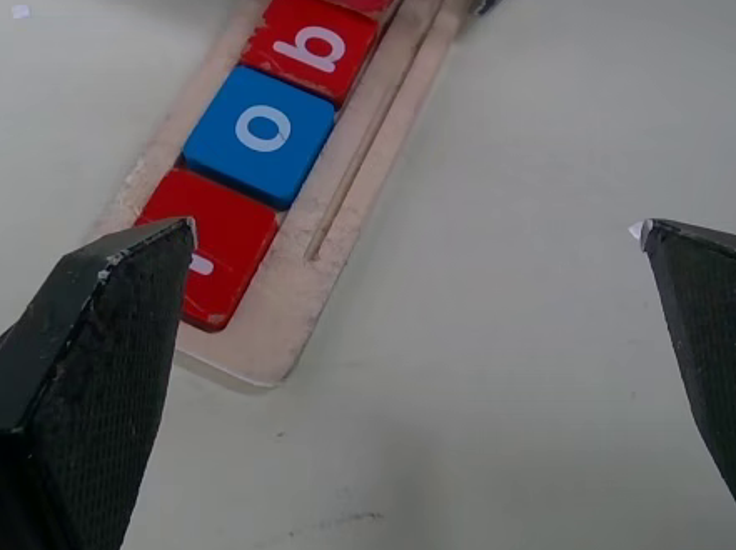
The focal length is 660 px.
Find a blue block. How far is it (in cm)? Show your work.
Position in the image: (257, 137)
Endpoints: (206, 110), (315, 160)
Apparent span = sqrt((315 - 206)^2 + (160 - 110)^2) = 120 px
Physical span ≈ 3.1 cm
Depth = focal length * physical span / apparent span = 660 * 3.1 / 120 = 17.1 cm
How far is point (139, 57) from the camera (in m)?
0.18
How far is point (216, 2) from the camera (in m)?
0.19
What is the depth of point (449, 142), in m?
0.17
